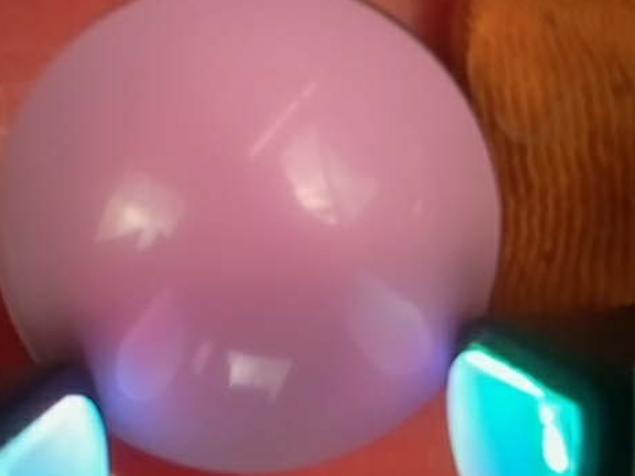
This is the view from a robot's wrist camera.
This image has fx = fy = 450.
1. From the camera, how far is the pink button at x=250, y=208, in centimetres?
About 5.5 centimetres
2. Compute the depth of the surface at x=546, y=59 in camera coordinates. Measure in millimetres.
About 73 millimetres
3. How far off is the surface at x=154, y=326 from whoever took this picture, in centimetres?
About 5.7 centimetres
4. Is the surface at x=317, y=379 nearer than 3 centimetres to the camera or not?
No
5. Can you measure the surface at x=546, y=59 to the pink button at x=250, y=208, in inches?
About 2.1 inches
